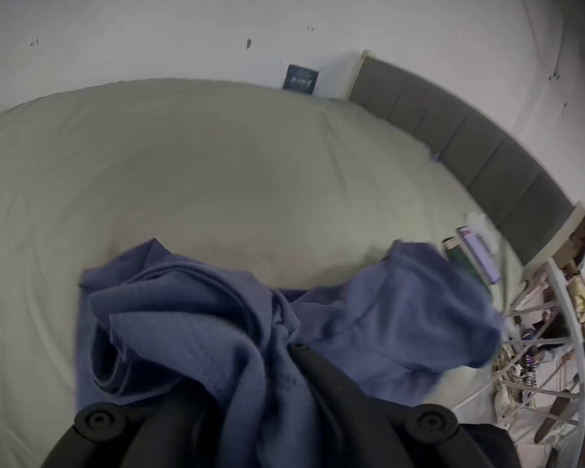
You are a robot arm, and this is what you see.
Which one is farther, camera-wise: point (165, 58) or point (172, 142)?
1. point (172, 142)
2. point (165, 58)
2
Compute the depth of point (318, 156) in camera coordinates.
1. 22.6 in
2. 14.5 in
2
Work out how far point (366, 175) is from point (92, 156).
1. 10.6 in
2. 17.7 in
2
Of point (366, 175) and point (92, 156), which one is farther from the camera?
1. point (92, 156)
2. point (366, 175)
2
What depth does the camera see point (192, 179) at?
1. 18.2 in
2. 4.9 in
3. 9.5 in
3
